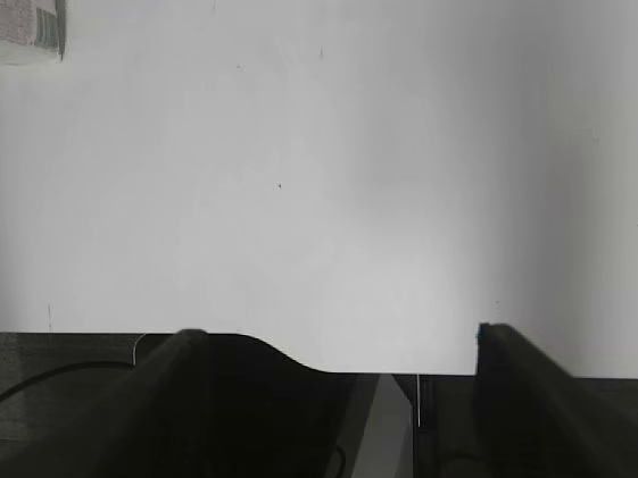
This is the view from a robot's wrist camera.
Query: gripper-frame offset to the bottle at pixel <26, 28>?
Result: 168 millimetres to the left, then 57 millimetres up, then 235 millimetres forward
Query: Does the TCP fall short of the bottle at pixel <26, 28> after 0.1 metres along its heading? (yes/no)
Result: yes
